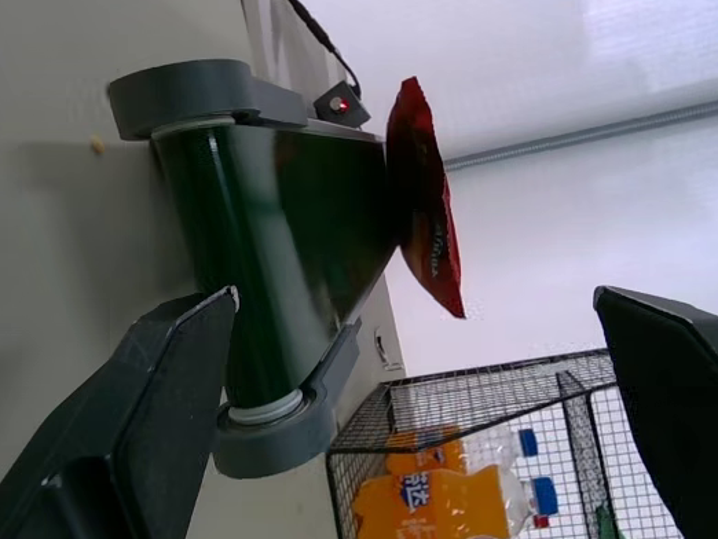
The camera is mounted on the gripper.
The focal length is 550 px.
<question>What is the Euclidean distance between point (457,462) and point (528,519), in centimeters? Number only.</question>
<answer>9.4</answer>
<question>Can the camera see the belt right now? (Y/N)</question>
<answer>Y.</answer>
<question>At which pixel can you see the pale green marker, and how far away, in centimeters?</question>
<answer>No pale green marker in view.</answer>
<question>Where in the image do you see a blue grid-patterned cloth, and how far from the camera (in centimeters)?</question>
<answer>No blue grid-patterned cloth in view.</answer>
